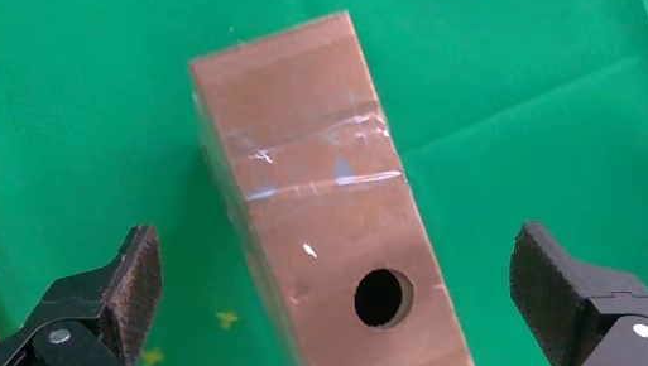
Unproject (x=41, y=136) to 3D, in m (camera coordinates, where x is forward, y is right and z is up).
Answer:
(0.362, -0.190, 0.031)

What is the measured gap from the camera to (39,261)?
0.367 meters

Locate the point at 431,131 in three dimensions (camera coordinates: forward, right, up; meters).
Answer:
(0.425, 0.081, 0.038)

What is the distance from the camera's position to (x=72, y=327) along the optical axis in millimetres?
106

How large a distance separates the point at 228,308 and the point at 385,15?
245mm

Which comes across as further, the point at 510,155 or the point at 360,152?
the point at 510,155

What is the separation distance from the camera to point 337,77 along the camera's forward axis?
6.45 inches

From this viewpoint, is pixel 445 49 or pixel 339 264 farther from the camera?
pixel 445 49

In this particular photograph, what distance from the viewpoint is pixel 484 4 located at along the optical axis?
1.405 ft

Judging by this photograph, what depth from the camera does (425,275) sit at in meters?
0.169

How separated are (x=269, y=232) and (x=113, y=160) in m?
0.254

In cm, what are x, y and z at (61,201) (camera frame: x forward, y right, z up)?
(36.8, -18.0, -1.3)

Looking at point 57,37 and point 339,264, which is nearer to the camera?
point 339,264

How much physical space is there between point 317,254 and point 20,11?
30.5 cm

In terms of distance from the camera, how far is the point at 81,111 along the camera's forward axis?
1.204 feet

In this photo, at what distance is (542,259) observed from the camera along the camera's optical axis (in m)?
0.141

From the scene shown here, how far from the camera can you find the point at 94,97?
368 mm

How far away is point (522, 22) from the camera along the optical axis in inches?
17.20

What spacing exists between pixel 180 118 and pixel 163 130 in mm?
14

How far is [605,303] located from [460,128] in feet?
1.062

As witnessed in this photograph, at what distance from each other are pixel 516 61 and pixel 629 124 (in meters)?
0.117
